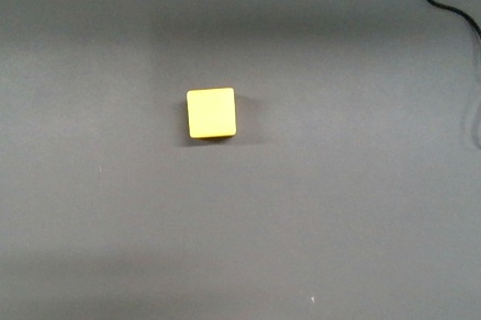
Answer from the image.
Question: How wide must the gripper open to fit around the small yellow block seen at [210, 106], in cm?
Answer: 4.8cm.

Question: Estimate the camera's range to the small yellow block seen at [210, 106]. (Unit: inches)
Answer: 17.9in.

